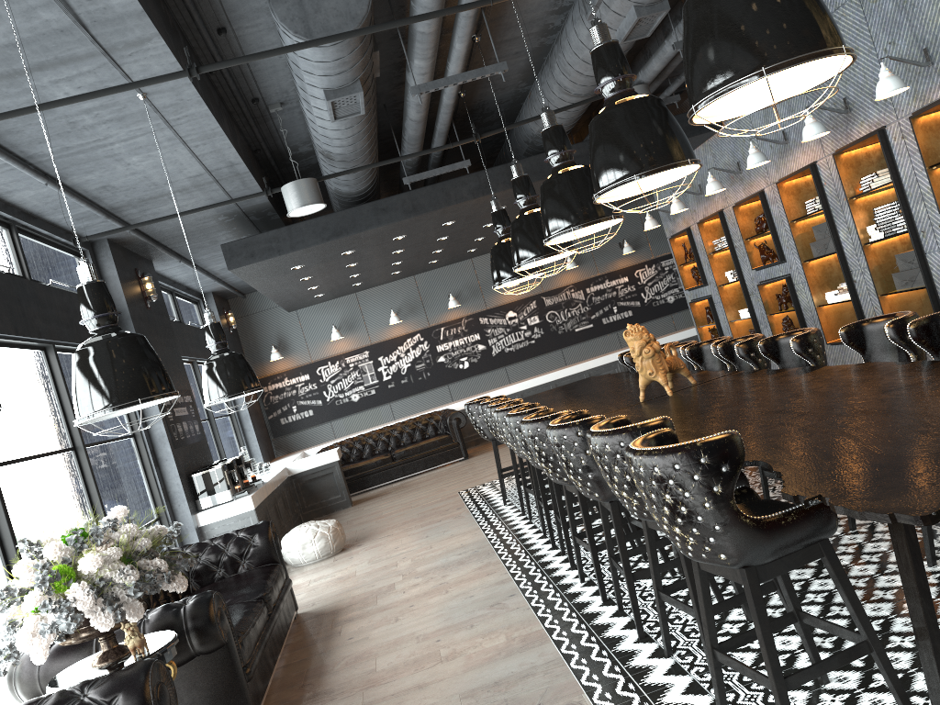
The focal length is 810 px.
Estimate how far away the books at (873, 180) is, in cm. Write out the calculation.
Endpoints: (860, 185), (890, 175)
Real span ~ 28.4 cm
Span in the image = sqrt((890 - 860)**2 + (185 - 175)**2) = 32 px
Depth = focal length * real span / span in the image = 810 * 28.4 / 32 = 718.9 cm
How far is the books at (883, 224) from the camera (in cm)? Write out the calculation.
Endpoints: (873, 224), (897, 224)
Real span ~ 21.5 cm
Span in the image = 897 - 873 = 24 px
Depth = focal length * real span / span in the image = 810 * 21.5 / 24 = 725.6 cm
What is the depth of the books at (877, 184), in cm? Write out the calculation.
Endpoints: (859, 183), (892, 183)
Real span ~ 29.4 cm
Span in the image = 892 - 859 = 33 px
Depth = focal length * real span / span in the image = 810 * 29.4 / 33 = 721.6 cm
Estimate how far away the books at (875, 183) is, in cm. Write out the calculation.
Endpoints: (859, 188), (890, 177)
Real span ~ 29.5 cm
Span in the image = sqrt((890 - 859)**2 + (188 - 177)**2) = 33 px
Depth = focal length * real span / span in the image = 810 * 29.5 / 33 = 724.1 cm
